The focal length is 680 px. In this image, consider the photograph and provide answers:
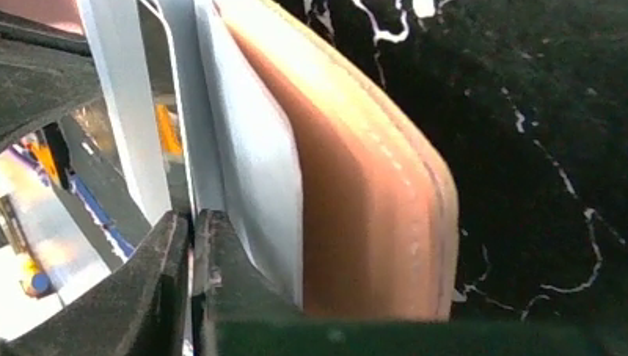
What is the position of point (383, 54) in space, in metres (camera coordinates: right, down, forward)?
(0.010, -0.019, 0.105)

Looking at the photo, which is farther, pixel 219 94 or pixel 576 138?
pixel 219 94

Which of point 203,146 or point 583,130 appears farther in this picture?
point 203,146

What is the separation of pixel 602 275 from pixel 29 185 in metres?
0.53

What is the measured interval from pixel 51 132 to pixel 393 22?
29.7cm

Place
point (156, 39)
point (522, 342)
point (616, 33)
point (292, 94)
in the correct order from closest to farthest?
point (522, 342) → point (616, 33) → point (292, 94) → point (156, 39)

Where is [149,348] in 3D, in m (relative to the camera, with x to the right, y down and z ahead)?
(-0.021, 0.022, 0.087)

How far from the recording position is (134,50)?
14.1 centimetres

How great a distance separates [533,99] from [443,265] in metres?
0.02

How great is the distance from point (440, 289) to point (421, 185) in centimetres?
1.5

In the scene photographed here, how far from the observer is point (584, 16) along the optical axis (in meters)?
0.08

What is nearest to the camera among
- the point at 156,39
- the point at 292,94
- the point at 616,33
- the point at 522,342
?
the point at 522,342

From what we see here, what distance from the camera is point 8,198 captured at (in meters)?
0.74

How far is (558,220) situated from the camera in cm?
9.4

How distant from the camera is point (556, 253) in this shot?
96mm

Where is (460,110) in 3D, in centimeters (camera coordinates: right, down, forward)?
(2.0, -1.0, 9.8)

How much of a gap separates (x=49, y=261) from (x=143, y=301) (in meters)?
0.63

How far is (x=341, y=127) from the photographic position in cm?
9.1

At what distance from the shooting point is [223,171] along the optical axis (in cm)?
13.1

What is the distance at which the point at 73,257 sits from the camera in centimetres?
51.4

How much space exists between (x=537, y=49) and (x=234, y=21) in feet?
0.16

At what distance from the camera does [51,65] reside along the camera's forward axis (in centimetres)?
17.6
